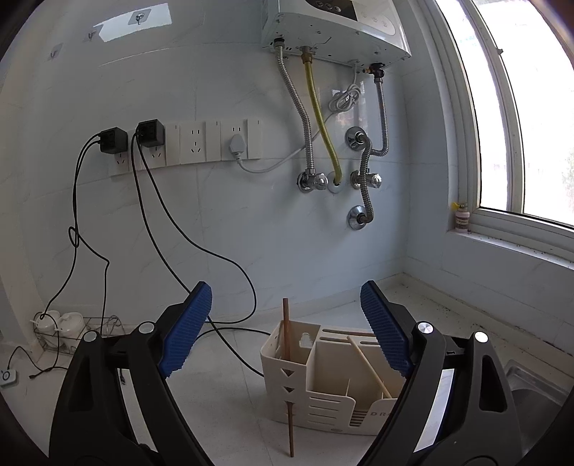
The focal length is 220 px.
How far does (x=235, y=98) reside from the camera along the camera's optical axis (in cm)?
40.9

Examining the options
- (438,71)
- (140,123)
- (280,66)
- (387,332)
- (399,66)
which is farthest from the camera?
(399,66)

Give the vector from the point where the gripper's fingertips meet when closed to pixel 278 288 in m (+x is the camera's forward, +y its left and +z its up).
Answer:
(0.401, 0.019, -0.116)

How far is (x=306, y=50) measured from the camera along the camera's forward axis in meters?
0.379

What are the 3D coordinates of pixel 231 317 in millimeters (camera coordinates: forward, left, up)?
(506, 133, -225)

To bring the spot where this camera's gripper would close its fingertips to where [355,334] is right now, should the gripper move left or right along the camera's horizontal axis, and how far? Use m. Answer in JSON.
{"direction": "right", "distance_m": 0.085}

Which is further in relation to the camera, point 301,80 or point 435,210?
point 435,210

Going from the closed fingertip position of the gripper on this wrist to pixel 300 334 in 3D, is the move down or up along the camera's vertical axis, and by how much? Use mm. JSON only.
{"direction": "down", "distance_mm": 111}

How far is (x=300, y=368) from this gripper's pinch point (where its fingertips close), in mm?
133

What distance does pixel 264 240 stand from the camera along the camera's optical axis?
49.5cm

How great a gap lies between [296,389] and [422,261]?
0.570 meters

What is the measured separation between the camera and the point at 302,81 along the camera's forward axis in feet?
1.444

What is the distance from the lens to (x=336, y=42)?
35.0 centimetres

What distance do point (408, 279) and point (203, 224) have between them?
2.100ft

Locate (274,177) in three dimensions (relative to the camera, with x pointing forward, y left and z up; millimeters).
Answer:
(472, 24, 107)

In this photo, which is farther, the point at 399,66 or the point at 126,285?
the point at 399,66

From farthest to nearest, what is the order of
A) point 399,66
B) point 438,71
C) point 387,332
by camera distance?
point 399,66 > point 438,71 > point 387,332

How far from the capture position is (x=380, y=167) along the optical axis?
557 millimetres

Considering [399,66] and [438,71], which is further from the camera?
[399,66]

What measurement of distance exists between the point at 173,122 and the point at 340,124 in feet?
1.279

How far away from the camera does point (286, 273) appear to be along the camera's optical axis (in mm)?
528

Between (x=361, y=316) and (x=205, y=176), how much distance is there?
511 millimetres

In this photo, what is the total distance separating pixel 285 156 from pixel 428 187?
0.426 meters

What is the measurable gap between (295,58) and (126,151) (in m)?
0.441

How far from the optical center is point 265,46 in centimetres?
37.2

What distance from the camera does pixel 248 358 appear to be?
1.319 ft

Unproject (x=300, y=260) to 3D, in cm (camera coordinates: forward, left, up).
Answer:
(53.3, -3.7, -8.1)
